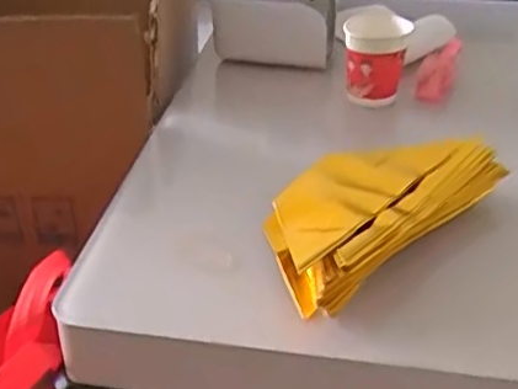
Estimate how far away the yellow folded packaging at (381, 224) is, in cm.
57.3
